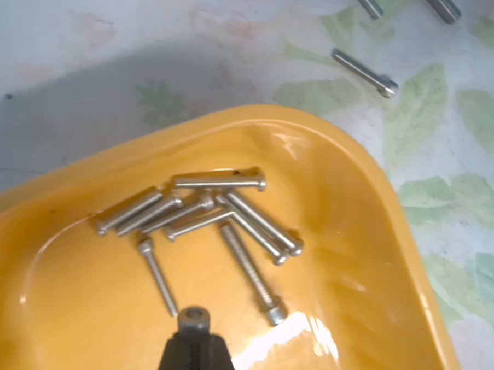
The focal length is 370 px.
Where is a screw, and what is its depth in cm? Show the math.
Location: (273, 306)
Endpoints: (222, 223), (281, 321)
Span in the image = sqrt((281 - 222)**2 + (321 - 223)**2) = 114 px
Real span ~ 5.1 cm
Depth = focal length * real span / span in the image = 370 * 5.1 / 114 = 16.6 cm
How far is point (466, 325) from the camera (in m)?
0.187
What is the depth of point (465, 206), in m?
0.191
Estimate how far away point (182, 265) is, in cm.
17.1
